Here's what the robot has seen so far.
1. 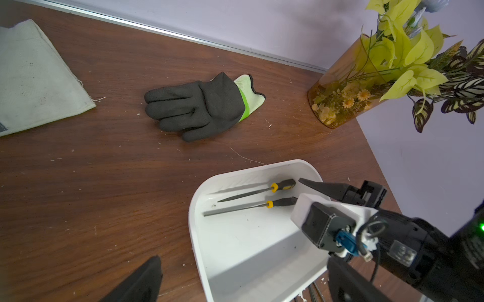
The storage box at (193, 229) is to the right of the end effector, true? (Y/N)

N

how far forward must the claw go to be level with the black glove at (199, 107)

241 millimetres

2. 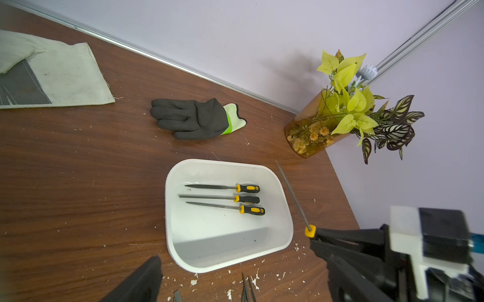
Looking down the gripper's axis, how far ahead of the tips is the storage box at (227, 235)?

174 millimetres

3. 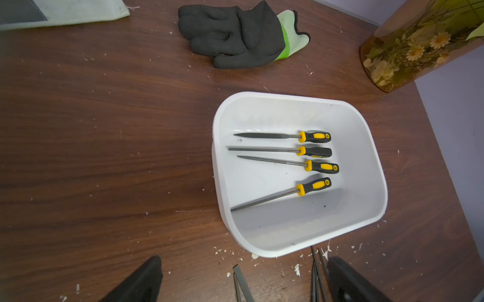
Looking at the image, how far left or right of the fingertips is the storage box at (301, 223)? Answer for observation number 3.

83 millimetres right

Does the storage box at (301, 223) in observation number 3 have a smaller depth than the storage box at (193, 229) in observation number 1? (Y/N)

N

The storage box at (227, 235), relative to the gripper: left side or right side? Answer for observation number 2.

left

